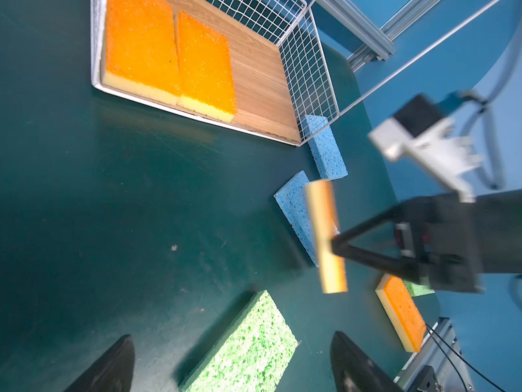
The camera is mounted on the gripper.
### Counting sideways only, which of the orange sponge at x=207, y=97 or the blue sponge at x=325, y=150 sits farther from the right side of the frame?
the orange sponge

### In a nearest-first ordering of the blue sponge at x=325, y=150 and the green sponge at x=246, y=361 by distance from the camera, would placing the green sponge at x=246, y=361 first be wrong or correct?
correct

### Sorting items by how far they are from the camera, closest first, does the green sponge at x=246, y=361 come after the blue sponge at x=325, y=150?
no

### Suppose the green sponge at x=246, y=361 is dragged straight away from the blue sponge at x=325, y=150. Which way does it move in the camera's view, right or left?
left

